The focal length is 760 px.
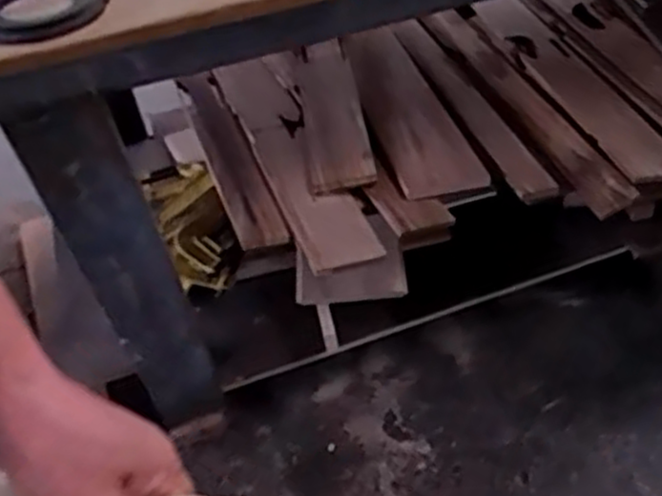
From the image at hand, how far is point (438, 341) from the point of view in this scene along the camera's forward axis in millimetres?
1471

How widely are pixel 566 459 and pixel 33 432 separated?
1.092m

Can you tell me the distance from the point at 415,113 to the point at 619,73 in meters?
0.411

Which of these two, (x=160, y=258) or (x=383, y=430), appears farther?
(x=383, y=430)

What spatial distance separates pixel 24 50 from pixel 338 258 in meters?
0.454

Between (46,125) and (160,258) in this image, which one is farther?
(160,258)

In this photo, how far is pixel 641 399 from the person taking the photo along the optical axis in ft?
4.593

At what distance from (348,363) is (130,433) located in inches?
41.78

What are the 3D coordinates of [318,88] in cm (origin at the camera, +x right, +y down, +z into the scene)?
(-2.0, -28.6, 138.2)

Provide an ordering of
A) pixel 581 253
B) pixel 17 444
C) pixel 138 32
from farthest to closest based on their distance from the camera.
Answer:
pixel 581 253 → pixel 138 32 → pixel 17 444

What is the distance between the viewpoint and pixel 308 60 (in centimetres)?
142.9

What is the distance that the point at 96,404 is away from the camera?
1.479 ft

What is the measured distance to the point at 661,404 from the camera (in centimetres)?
137.0

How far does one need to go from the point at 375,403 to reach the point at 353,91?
57.2 cm

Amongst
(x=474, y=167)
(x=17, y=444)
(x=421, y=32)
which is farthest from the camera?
(x=421, y=32)

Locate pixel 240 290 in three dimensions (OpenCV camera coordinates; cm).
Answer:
(-16.0, 7.8, 141.5)

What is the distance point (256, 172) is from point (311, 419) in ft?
1.596

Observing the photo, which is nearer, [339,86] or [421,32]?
[339,86]

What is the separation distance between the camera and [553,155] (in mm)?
1226

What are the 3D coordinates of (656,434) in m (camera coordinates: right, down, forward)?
(0.590, 0.339, 1.309)

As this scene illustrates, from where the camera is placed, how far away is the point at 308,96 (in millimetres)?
1375

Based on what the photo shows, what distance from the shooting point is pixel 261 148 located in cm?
128.8

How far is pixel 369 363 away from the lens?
4.906 feet
